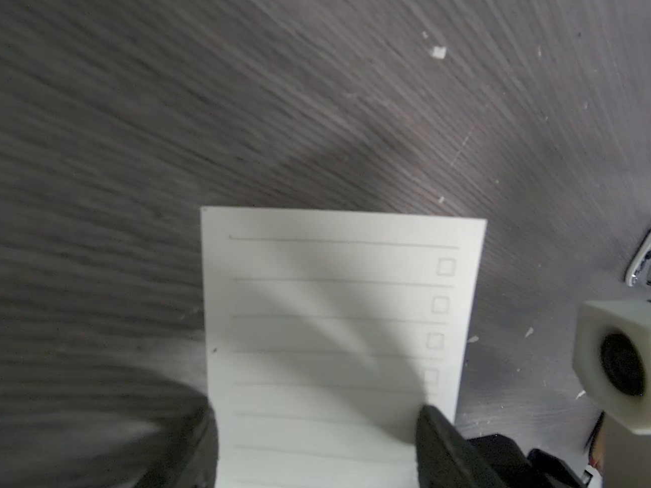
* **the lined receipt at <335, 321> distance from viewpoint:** 4 in
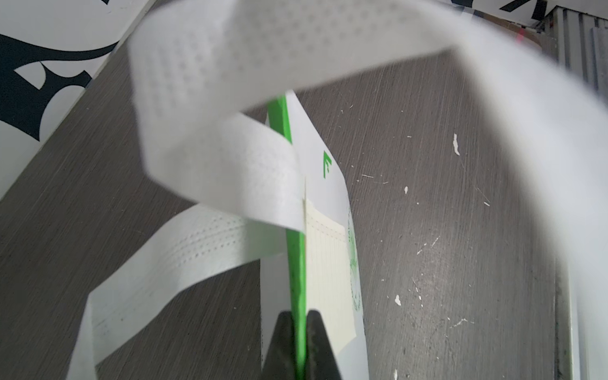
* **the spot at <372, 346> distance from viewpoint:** 13 in
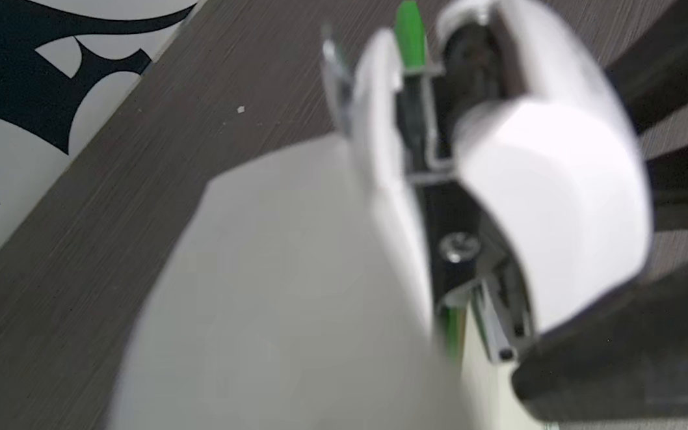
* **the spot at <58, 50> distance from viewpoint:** 17 in
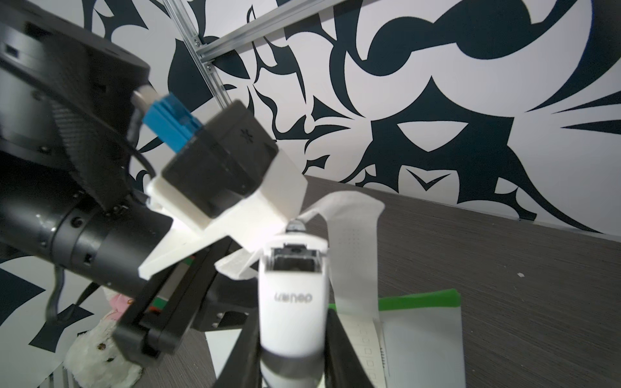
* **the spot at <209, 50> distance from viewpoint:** 24 in
